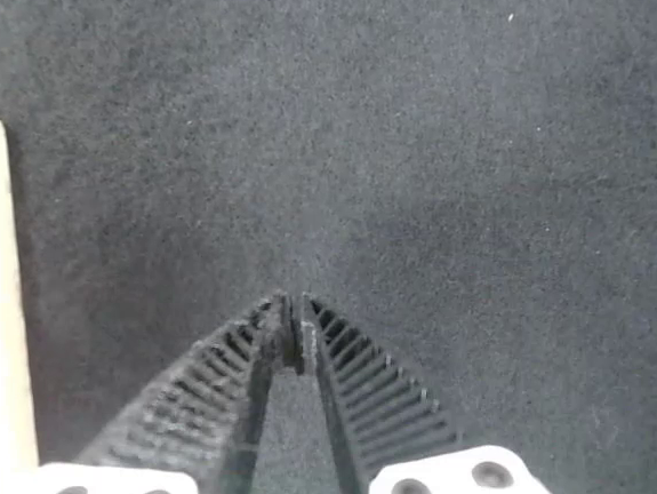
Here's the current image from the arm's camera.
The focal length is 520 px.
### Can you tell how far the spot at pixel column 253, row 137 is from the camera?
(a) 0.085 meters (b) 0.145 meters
(b) 0.145 meters

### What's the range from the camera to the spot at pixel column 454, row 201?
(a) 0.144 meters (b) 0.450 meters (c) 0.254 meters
(a) 0.144 meters

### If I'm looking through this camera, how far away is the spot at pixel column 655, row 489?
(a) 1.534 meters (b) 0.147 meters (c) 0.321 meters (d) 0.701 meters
(b) 0.147 meters

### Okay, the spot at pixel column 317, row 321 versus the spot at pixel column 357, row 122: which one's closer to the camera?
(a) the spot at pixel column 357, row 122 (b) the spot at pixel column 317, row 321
(b) the spot at pixel column 317, row 321

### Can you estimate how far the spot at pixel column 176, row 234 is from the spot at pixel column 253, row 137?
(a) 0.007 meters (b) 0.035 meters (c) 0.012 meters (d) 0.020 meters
(b) 0.035 meters

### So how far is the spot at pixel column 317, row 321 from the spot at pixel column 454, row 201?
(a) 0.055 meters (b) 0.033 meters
(a) 0.055 meters

